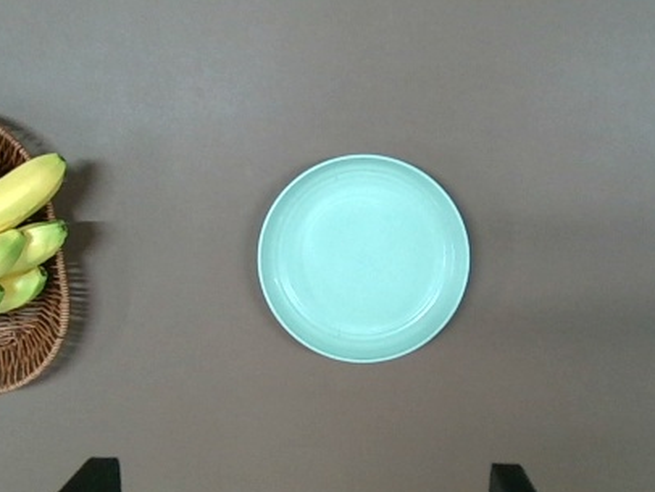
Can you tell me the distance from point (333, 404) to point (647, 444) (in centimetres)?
32.8

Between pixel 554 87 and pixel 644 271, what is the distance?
20.0cm

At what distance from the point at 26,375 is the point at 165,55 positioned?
340 millimetres

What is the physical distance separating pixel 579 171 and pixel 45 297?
1.747ft

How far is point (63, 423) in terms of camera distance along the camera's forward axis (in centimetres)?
65.6

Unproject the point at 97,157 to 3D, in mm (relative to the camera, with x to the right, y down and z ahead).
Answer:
(-221, -85, 611)

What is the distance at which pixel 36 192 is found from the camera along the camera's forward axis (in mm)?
552

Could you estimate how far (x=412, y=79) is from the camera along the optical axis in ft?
1.919

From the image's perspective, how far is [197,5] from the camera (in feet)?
1.916

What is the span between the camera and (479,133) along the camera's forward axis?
58.9 cm

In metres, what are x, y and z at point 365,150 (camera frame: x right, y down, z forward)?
(0.036, -0.090, 0.597)

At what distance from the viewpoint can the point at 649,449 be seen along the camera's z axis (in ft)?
2.058

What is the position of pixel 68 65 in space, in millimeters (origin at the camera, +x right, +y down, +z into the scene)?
(-244, -170, 598)

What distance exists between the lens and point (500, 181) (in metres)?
0.595

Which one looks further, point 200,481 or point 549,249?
point 200,481

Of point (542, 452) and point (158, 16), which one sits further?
point (542, 452)

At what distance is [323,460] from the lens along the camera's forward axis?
647 millimetres

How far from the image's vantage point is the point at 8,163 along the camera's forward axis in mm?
597

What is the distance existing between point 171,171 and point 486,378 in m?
0.373

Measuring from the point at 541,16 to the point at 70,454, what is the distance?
0.643 m
